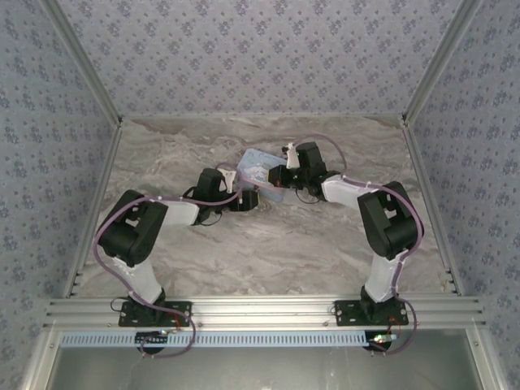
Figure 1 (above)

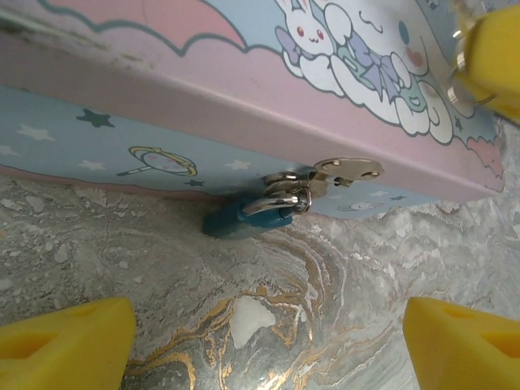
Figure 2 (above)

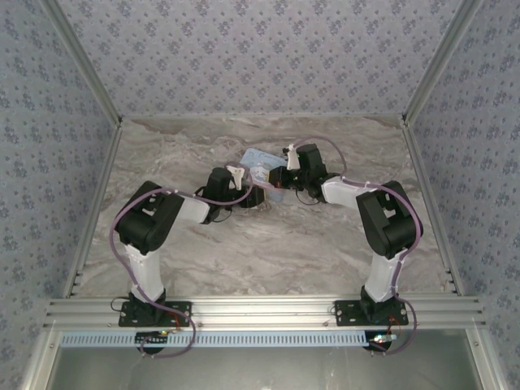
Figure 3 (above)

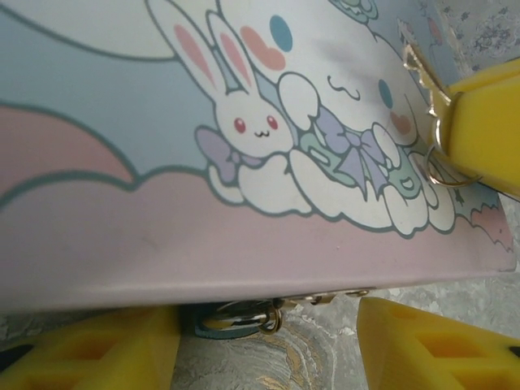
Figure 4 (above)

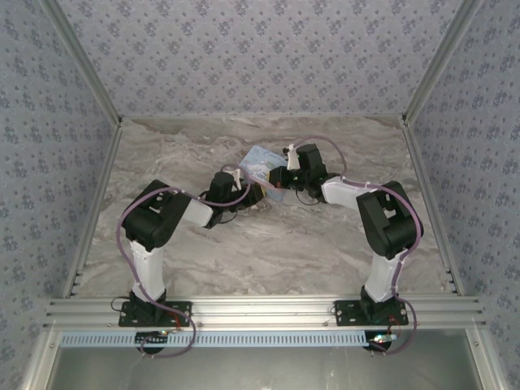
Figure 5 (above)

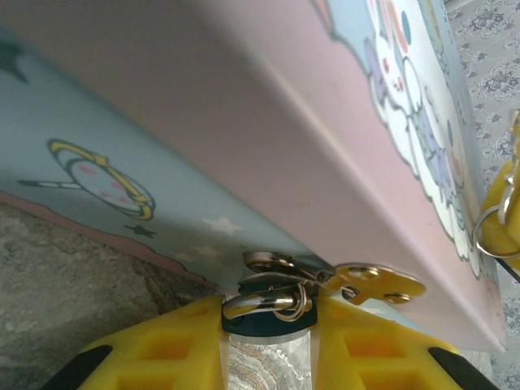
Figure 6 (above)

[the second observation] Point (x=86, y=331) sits seven centimetres from the camera.
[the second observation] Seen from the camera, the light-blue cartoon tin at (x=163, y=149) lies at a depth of seven centimetres.
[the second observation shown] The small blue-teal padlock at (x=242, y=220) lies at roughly eleven centimetres from the camera.
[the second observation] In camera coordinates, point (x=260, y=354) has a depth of thirteen centimetres.
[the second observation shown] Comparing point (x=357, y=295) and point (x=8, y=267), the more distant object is point (x=357, y=295).
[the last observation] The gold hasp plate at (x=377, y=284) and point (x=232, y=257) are three centimetres apart.
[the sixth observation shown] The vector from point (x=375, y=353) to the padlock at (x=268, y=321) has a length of three centimetres.
